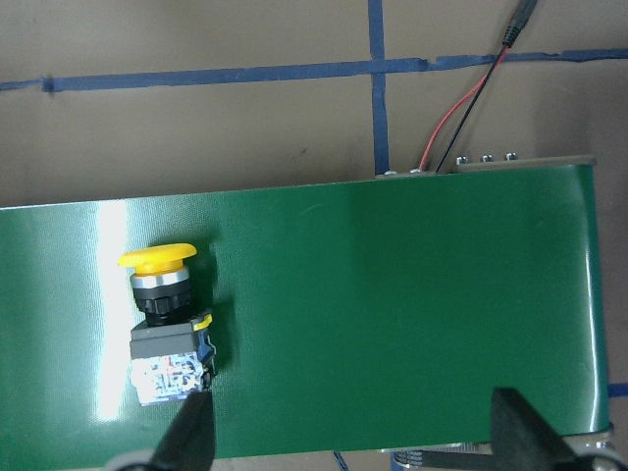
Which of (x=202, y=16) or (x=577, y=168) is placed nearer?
(x=577, y=168)

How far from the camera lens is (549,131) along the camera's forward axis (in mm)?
322

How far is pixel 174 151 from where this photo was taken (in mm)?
325

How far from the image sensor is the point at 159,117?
32.5 centimetres

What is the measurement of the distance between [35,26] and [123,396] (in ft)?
0.88

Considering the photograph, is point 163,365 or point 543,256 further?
point 543,256

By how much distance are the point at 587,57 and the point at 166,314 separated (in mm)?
329

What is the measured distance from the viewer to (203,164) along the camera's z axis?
0.33 meters

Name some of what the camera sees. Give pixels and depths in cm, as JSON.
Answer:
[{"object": "yellow button", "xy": [167, 324], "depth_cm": 24.0}]

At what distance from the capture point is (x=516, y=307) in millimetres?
257

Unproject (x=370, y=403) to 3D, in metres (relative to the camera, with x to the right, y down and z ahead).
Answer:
(0.030, 0.094, 0.256)

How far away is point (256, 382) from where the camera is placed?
0.26 meters

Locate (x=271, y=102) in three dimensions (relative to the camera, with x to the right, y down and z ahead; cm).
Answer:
(-3.2, -9.5, 32.4)

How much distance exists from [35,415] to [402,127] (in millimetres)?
292

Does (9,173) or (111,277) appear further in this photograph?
(9,173)

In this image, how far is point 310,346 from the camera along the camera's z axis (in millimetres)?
258

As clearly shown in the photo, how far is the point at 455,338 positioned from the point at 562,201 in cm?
9.7

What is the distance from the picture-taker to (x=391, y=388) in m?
0.26
